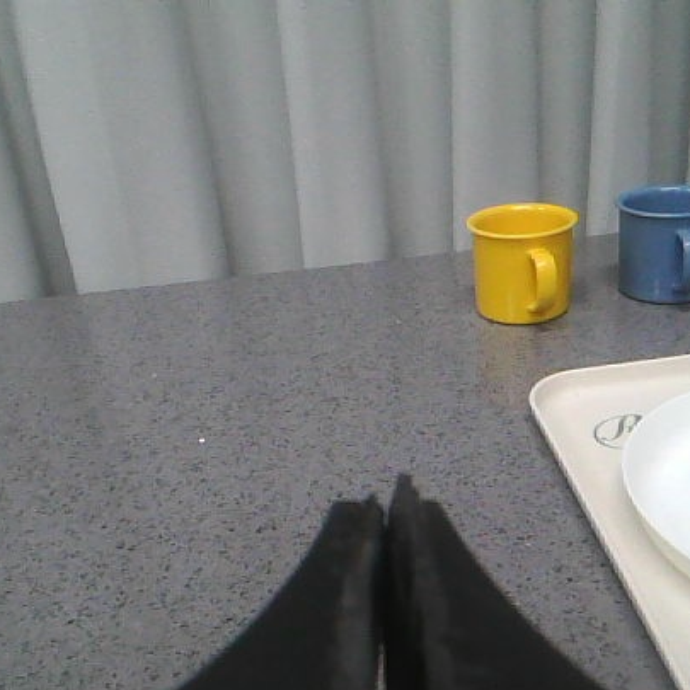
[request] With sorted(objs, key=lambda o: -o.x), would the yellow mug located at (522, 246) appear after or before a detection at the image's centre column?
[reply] before
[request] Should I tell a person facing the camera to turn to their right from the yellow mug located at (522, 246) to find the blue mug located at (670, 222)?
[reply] no
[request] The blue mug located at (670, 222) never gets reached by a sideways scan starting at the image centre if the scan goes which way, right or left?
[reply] left
